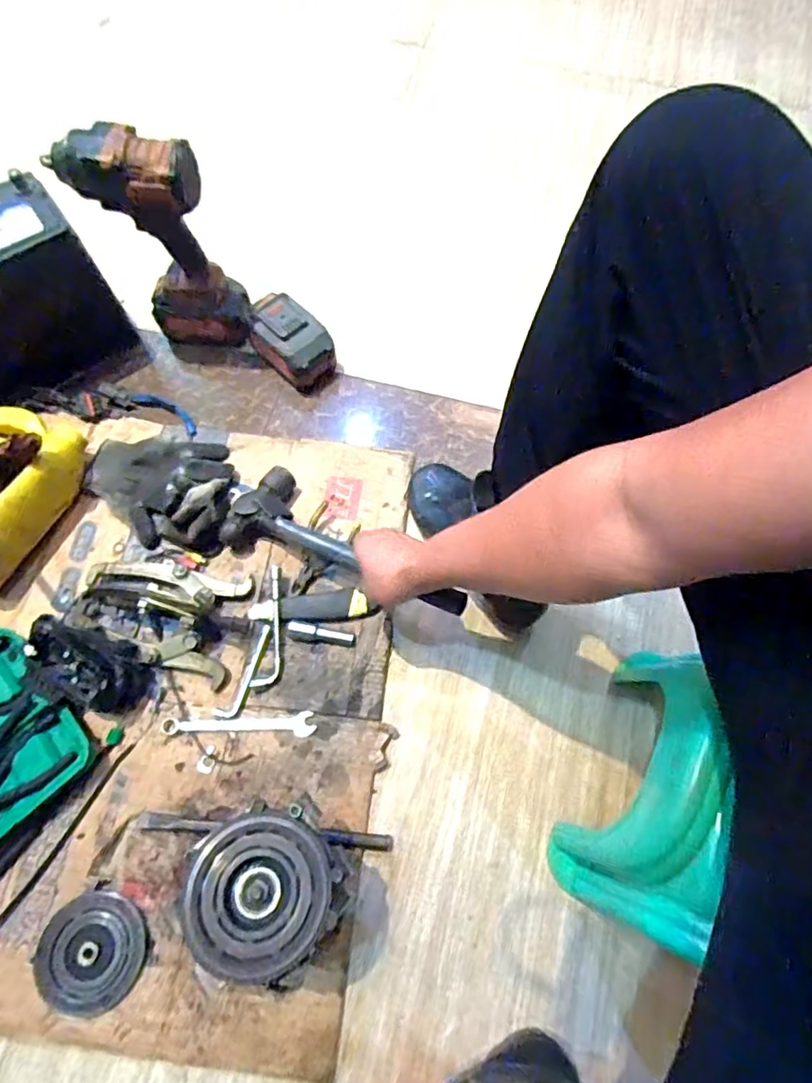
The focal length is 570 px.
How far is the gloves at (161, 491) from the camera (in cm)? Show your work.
Opposite edges: (85, 484), (232, 484)
Actual span ≈ 18.7 cm
Span in the image = 232 - 85 = 147 px
Depth = focal length × actual span / span in the image = 570 × 18.7 / 147 = 72.5 cm
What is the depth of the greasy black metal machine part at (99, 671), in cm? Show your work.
Opposite edges: (29, 631), (154, 683)
Actual span ≈ 14.9 cm
Span in the image = √((154 - 29)² + (683 - 631)²) = 135 px
Depth = focal length × actual span / span in the image = 570 × 14.9 / 135 = 62.9 cm
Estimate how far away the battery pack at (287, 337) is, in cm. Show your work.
Opposite edges: (254, 303), (327, 377)
Actual span ≈ 14.7 cm
Span in the image = √((327 - 254)² + (377 - 303)²) = 104 px
Depth = focal length × actual span / span in the image = 570 × 14.7 / 104 = 80.6 cm
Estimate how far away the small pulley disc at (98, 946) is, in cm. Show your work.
Opposite edges: (91, 890), (91, 1018)
Actual span ≈ 12.7 cm
Span in the image = 1018 - 890 = 128 px
Depth = focal length × actual span / span in the image = 570 × 12.7 / 128 = 56.6 cm
